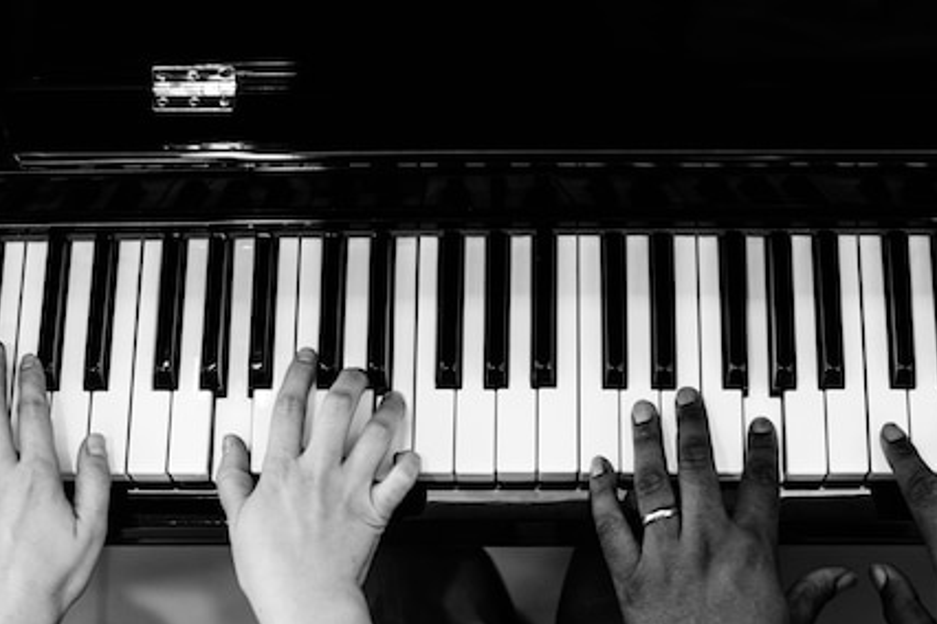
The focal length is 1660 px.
the black piano key at pixel (379, 315) real-world length: 9.4 centimetres
physical length of the white piano key at pixel (517, 379): 14.2 centimetres
